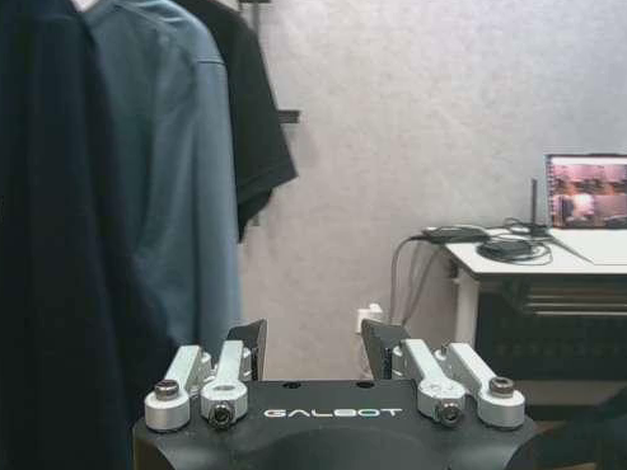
Operator: Given 120 centimetres, is the garment near column 251, row 114 nearer the camera than that?
Robot: Yes
Operator: Given 20 centimetres, is the point at column 225, row 203 nearer the camera than that?
Robot: No
Operator: Given 80 centimetres, is the point at column 421, row 226 nearer the camera than that?
Robot: No
Operator: Given 80 centimetres, is the point at column 337, row 360 nearer the camera than that?
Robot: No
Operator: Given 70 centimetres, is the point at column 433, row 33 nearer the camera than that?
Robot: No
Operator: Given 30 centimetres, is the point at column 158, row 147 nearer the camera than that?
Robot: No
Operator: Which is the closer of the two, the point at column 471, row 161 or the point at column 193, row 186?
Robot: The point at column 193, row 186
Operator: Find the real distance, not the image one, between the point at column 225, row 203 and the garment near column 251, row 114. Give it in centimeters. Roughly is fine. Say it as you would aloud.
Robot: Ten centimetres
